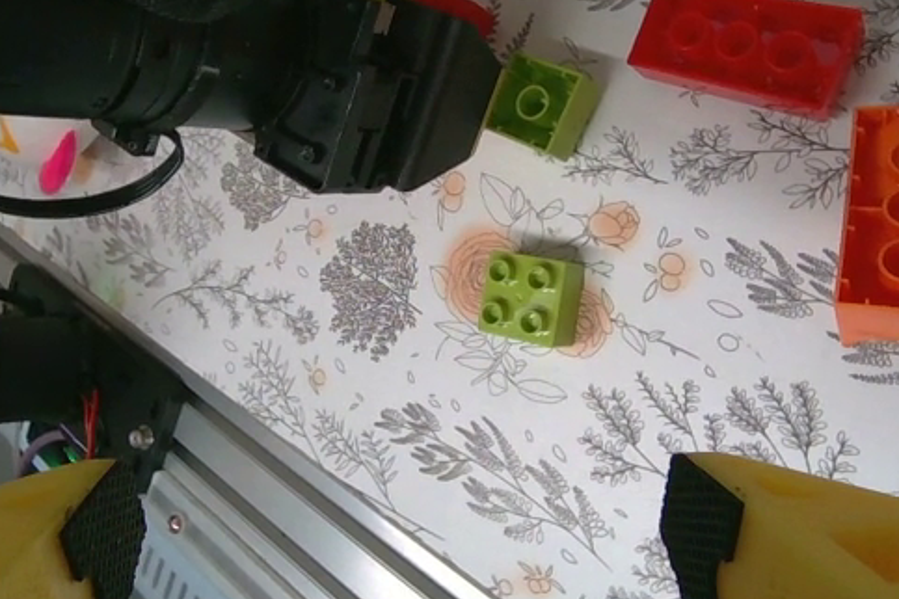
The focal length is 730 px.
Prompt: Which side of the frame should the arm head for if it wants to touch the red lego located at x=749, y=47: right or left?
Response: right

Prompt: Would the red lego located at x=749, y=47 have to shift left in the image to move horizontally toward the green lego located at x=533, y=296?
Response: yes

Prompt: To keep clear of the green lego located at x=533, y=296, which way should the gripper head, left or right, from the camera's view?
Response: left

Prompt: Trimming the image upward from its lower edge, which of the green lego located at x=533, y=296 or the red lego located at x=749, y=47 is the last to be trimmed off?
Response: the red lego

